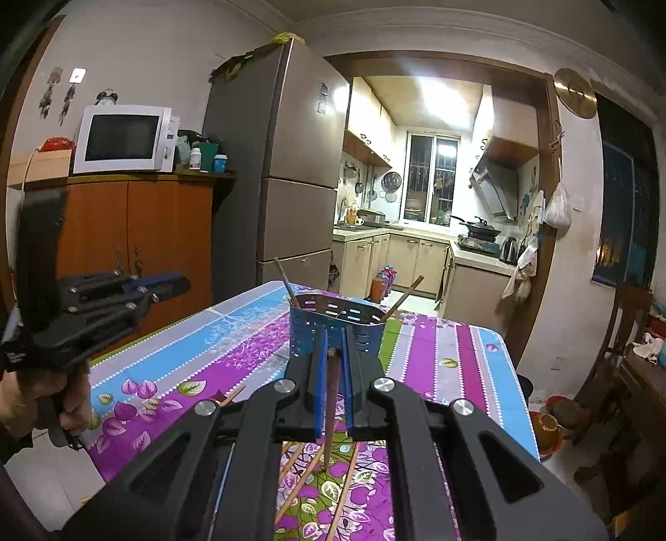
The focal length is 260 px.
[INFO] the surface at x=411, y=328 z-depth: 64.3 centimeters
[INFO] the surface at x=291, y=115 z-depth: 92.8 centimeters
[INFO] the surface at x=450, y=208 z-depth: 334.1 centimeters
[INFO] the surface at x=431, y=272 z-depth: 305.5 centimeters
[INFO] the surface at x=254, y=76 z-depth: 90.2 centimeters
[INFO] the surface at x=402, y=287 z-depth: 327.5 centimeters
